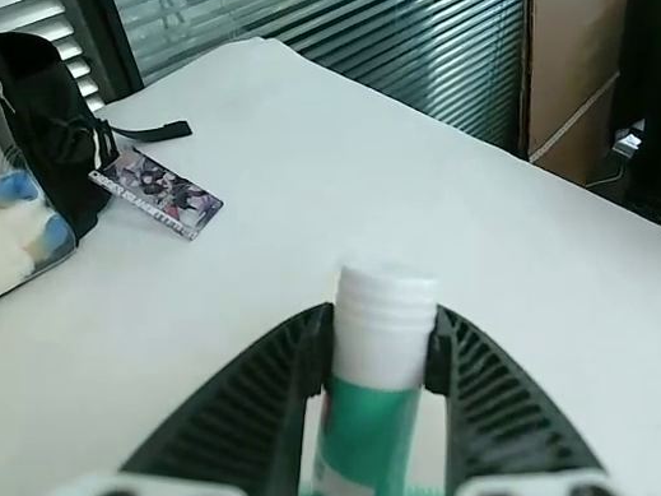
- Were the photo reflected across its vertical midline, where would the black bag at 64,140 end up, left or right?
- right
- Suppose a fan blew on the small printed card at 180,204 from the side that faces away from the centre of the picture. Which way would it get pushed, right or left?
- right
